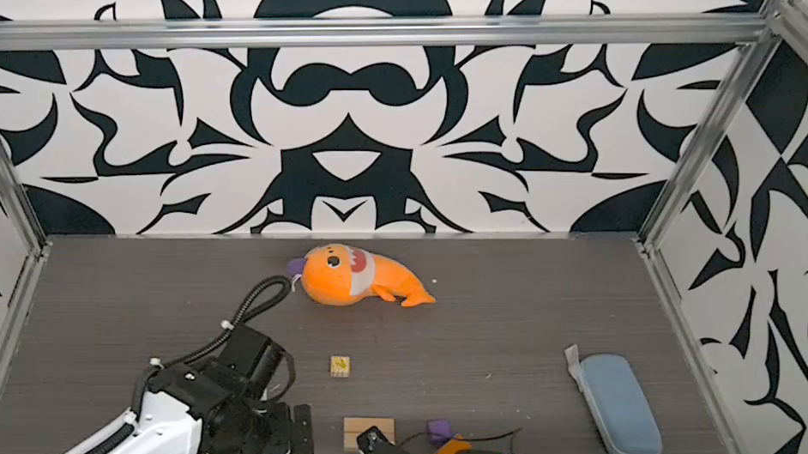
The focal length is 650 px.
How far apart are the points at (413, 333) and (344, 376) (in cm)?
15.4
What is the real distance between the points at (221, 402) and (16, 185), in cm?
78.5
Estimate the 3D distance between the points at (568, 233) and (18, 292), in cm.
106.5
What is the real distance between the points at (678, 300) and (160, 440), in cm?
104.8
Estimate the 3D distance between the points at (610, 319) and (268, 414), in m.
0.674
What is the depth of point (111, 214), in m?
1.242
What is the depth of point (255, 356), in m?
0.683
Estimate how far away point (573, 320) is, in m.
1.127
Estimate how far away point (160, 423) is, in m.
0.559
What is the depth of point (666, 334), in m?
1.119
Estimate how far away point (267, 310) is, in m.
0.774
